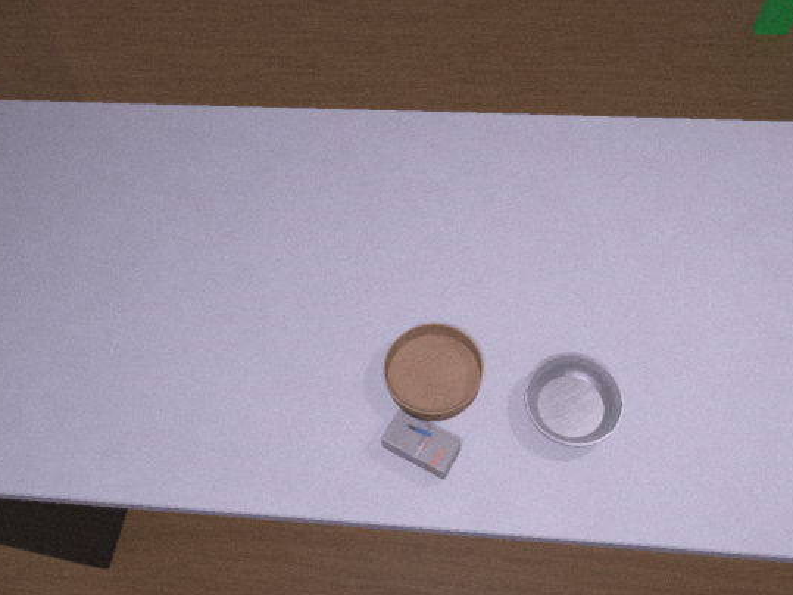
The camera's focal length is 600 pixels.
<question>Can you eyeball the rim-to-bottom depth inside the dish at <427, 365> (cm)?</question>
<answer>2.2</answer>
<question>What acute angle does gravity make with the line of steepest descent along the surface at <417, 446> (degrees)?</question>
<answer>89</answer>
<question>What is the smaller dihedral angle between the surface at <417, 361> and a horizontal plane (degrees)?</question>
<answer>0</answer>
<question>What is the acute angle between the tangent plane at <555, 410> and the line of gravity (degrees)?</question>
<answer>90</answer>
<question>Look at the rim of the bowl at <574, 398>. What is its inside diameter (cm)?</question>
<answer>10.4</answer>
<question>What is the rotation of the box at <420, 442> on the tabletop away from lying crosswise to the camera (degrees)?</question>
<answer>30</answer>
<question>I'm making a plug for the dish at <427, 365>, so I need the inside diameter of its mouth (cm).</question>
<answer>11.2</answer>
